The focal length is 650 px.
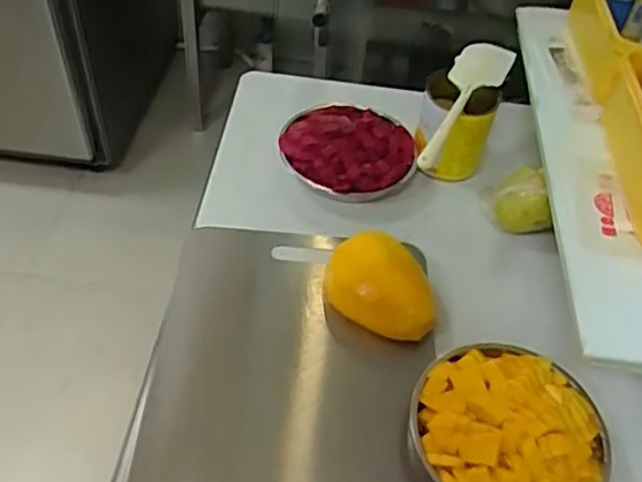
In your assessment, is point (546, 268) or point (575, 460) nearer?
point (575, 460)

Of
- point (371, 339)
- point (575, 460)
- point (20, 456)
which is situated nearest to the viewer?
point (575, 460)

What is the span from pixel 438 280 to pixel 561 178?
7.34 inches

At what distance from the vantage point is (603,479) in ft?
1.96

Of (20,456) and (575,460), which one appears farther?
(20,456)

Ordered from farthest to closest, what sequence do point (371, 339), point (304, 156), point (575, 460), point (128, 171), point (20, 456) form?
point (128, 171) → point (20, 456) → point (304, 156) → point (371, 339) → point (575, 460)

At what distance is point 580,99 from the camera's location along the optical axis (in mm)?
760

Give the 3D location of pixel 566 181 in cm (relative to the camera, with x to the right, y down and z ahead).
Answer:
(26.9, -6.5, 70.9)

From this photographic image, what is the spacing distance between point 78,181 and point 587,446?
6.418 ft

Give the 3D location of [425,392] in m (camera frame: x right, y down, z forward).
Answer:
(0.103, 0.148, 0.633)

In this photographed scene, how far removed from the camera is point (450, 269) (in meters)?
0.80

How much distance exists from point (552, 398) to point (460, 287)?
0.20 metres

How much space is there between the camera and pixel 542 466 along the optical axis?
56.7 cm

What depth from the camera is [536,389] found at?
620 mm

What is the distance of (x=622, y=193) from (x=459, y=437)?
12.06 inches

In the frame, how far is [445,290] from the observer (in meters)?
0.78

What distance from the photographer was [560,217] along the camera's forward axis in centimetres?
67.0

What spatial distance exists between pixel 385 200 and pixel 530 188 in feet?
0.61

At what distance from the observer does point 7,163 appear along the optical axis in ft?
7.12

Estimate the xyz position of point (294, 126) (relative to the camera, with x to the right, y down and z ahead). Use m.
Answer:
(-0.036, -0.156, 0.879)

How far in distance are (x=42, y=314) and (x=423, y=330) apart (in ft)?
4.68

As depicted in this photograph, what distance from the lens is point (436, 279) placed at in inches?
31.20

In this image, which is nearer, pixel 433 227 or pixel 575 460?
pixel 575 460
